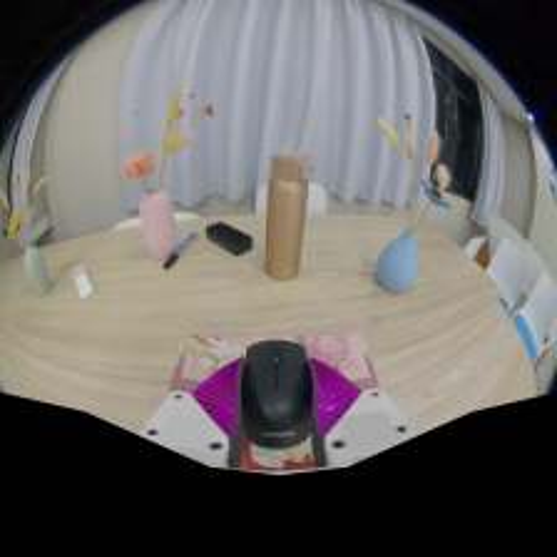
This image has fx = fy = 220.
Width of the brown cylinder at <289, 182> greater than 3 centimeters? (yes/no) Yes.
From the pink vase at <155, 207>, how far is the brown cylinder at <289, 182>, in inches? ~9.9 inches
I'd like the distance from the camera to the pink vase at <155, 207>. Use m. Roughly 0.344 meters from the viewpoint.
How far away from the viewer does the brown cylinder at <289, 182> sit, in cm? 28.8 centimeters from the camera.
